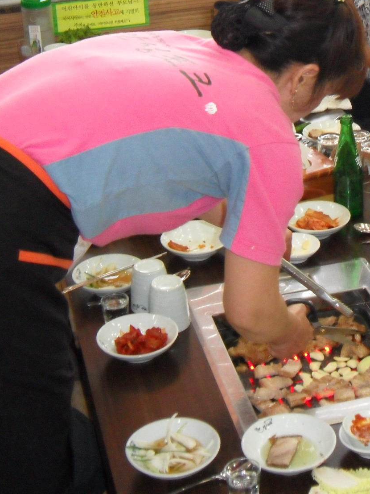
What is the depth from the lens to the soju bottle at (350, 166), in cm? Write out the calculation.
Opposite edges: (351, 117), (351, 216)
True size across the line of sight ≈ 21.6 cm
Size in pixels = 216 − 117 = 99 px
Focal length ≈ 1210 px
Distance from the camera = focal length × true size / size in pixels = 1210 × 21.6 / 99 = 264.0 cm
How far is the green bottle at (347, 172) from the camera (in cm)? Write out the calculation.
Opposite edges: (350, 116), (350, 215)
True size across the line of sight ≈ 21.4 cm
Size in pixels = 215 − 116 = 99 px
Distance from the camera = focal length × true size / size in pixels = 1210 × 21.4 / 99 = 261.6 cm
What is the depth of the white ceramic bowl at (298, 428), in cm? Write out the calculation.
Opposite edges: (241, 444), (336, 444)
True size across the line of sight ≈ 14.7 cm
Size in pixels = 336 − 241 = 95 px
Distance from the camera = focal length × true size / size in pixels = 1210 × 14.7 / 95 = 187.2 cm
